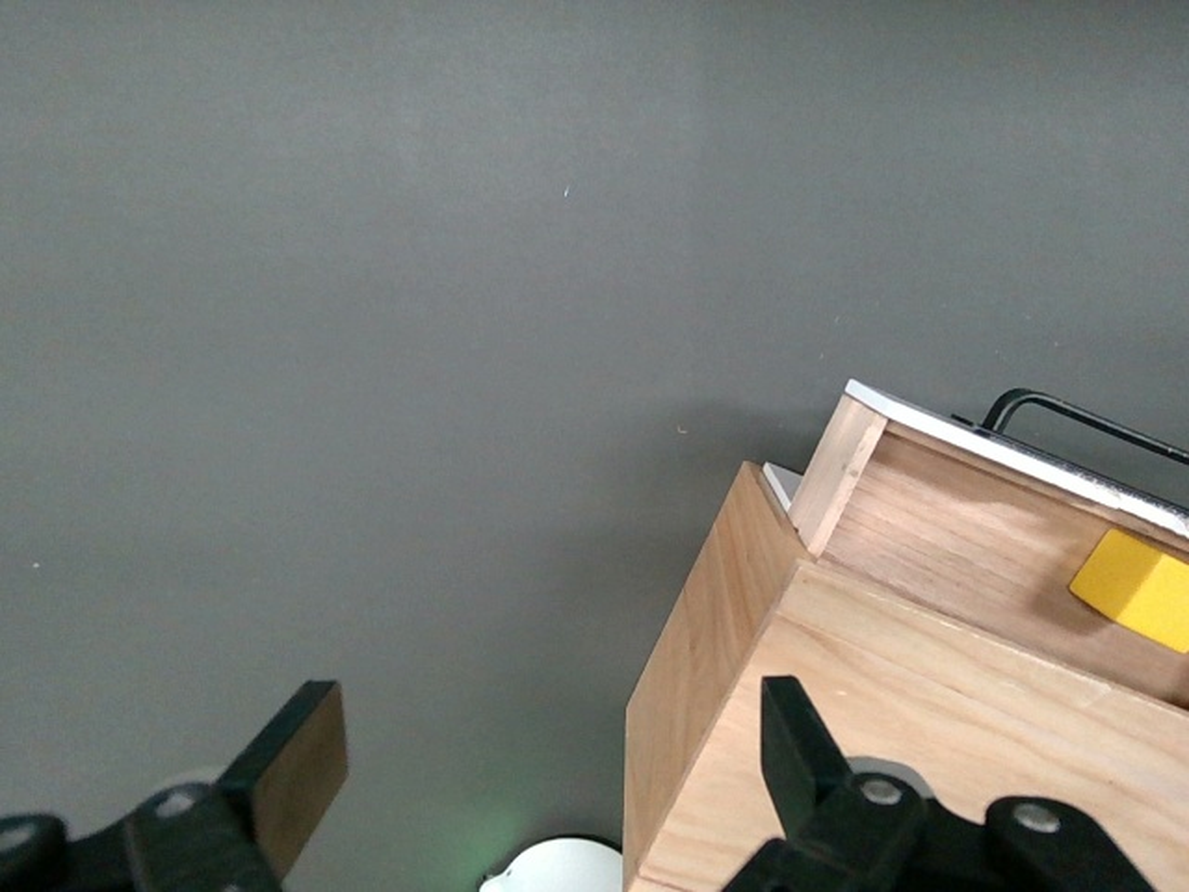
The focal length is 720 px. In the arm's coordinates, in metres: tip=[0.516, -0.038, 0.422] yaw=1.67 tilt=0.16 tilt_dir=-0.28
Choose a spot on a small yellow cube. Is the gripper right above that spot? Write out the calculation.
Small yellow cube: pixel (1128, 580)
Spot straight below the gripper: (620, 402)
Error right in the image ≈ 0.306 m
Error up in the image ≈ -0.080 m
Image right, in the arm's axes = (cos(yaw), sin(yaw)) = (cos(1.67), sin(1.67)) = (-0.099, 0.995)
Image up, in the arm's axes = (-sin(yaw), cos(yaw)) = (-0.995, -0.099)
Move = error right × image right + error up × image up = 0.306 × (-0.099, 0.995) + (-0.080) × (-0.995, -0.099) = (0.049, 0.312) m
New position = tip + move = (0.516, -0.038) + (0.049, 0.312) = (0.565, 0.274) m
Distance to move = √(0.049² + 0.312²) = 0.316 m
Lined up (within 0.02 m)? 0.316 ≥ 0.02, so no
